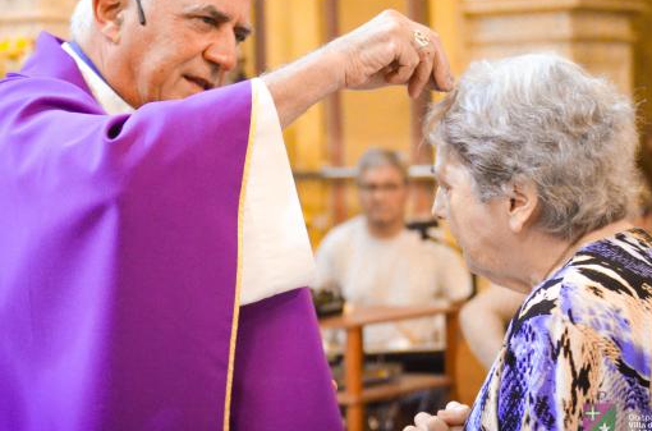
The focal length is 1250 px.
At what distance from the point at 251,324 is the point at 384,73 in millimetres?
467

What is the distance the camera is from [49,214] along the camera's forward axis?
1.85 m

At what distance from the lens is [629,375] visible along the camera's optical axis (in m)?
1.80

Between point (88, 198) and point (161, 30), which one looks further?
point (161, 30)

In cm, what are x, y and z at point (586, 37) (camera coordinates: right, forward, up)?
(154, 737, 105)

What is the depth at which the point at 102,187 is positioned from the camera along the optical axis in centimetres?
180

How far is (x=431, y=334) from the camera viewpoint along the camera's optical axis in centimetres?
604

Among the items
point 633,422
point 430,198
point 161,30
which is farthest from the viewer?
point 430,198

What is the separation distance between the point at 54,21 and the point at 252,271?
3990 mm

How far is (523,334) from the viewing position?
1864mm

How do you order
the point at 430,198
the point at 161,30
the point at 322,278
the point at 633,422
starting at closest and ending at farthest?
the point at 633,422 < the point at 161,30 < the point at 322,278 < the point at 430,198

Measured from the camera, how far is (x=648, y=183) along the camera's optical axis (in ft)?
29.0

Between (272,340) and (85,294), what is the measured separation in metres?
0.35

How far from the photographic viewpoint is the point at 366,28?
202 cm

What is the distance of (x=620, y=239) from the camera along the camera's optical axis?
1.98 metres

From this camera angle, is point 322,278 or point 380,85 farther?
point 322,278

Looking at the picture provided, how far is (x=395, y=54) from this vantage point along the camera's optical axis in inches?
79.3

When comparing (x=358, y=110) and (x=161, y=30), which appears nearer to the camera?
(x=161, y=30)

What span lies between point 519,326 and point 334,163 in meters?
6.30

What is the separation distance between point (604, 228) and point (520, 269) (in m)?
0.15

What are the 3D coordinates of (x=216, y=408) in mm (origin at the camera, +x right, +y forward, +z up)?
(-165, 1887, -291)

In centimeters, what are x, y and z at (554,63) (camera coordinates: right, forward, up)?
(37, 204, 25)

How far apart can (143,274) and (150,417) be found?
0.69 ft
